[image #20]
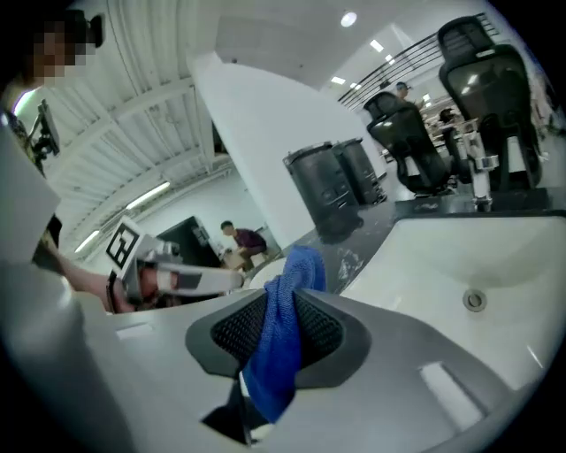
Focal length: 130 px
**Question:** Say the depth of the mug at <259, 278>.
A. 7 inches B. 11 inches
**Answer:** A.

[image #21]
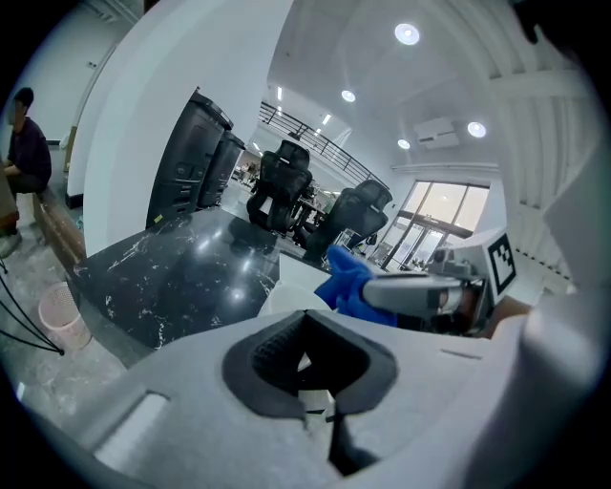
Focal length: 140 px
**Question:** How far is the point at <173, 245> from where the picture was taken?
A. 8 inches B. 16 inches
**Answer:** A.

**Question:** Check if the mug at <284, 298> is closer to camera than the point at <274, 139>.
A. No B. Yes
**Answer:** B.

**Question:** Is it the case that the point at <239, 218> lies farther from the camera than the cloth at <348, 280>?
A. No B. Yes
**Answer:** B.

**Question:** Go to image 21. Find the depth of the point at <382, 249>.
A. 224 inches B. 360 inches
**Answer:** A.

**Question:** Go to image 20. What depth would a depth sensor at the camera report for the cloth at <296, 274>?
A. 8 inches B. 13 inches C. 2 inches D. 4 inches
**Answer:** D.

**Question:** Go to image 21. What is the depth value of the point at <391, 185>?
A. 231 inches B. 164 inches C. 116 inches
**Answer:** A.

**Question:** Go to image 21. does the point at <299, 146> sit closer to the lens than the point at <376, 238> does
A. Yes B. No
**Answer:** A.

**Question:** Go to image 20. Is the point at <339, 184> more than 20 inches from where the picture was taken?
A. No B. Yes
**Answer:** B.

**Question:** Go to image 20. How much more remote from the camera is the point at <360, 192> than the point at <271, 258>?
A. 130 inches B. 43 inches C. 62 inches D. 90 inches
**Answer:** B.

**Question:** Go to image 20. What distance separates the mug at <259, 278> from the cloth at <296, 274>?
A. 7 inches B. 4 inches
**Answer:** B.

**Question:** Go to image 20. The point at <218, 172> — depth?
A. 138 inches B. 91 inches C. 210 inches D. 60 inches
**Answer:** A.

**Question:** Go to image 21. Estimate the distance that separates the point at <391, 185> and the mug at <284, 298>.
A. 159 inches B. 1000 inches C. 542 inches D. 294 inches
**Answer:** D.

